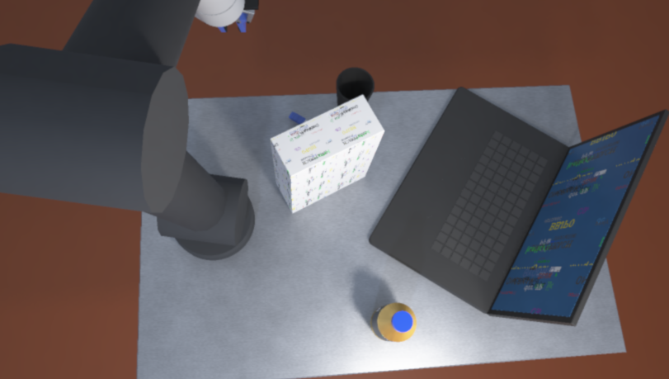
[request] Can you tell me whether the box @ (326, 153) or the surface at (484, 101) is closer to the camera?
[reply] The box @ (326, 153).
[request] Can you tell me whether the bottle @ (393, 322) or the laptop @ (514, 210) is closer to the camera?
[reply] The bottle.
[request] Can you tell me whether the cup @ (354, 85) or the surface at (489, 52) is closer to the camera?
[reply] The cup @ (354, 85).
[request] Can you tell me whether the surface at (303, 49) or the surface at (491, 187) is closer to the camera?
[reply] The surface at (491, 187).
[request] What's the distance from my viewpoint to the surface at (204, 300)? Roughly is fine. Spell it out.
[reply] Eight hundred sixty-three millimetres.
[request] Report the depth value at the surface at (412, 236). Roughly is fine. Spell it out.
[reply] Nine hundred six millimetres.
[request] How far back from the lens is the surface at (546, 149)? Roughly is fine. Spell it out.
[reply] Nine hundred sixty-nine millimetres.
